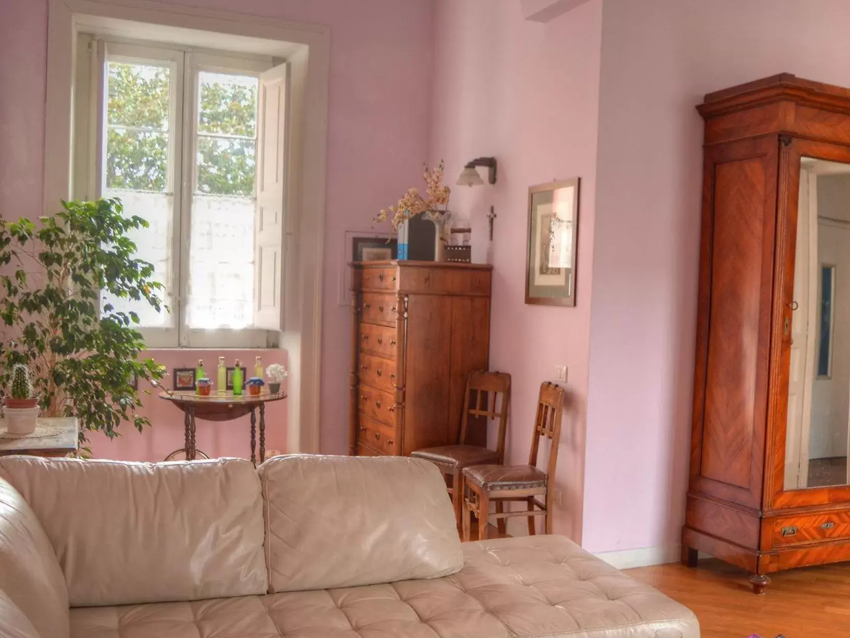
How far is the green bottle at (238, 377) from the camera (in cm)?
588.3
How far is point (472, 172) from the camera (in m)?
5.81
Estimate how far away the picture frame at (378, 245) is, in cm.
674.2
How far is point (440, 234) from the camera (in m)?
5.93
